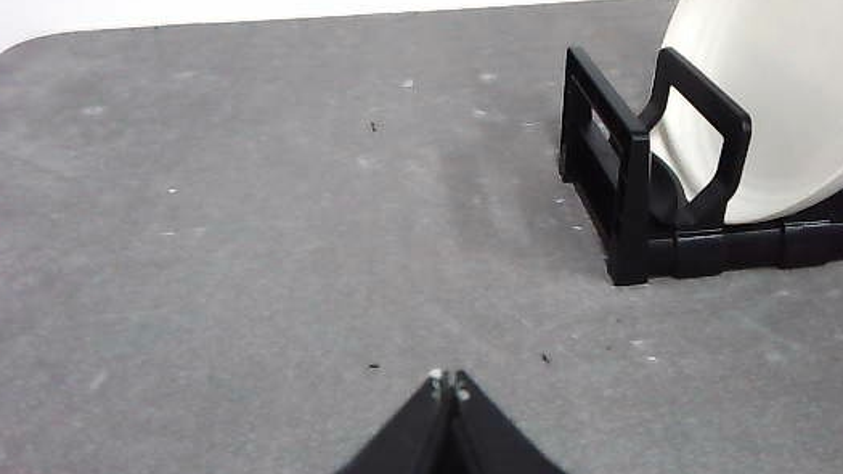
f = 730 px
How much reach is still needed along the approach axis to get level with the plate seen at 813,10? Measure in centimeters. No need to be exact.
Approximately 27 cm
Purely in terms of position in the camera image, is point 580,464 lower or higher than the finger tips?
Lower
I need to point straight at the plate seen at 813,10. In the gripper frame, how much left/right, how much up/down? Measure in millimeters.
182 mm right, then 55 mm up
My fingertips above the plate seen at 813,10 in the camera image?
No
